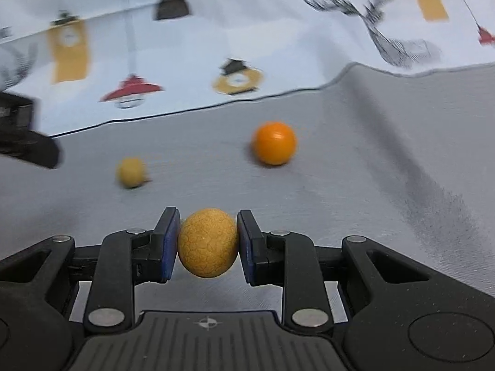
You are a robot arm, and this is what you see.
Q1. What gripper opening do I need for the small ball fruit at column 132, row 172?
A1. 3.0 centimeters.

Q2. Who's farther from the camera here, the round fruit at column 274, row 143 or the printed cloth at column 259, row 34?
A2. The printed cloth.

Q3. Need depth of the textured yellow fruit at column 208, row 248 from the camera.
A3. 11.9 centimeters.

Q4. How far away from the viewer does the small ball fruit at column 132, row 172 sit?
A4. 30.2 centimeters.

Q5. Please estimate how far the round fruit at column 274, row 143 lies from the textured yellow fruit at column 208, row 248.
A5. 19.1 centimeters.

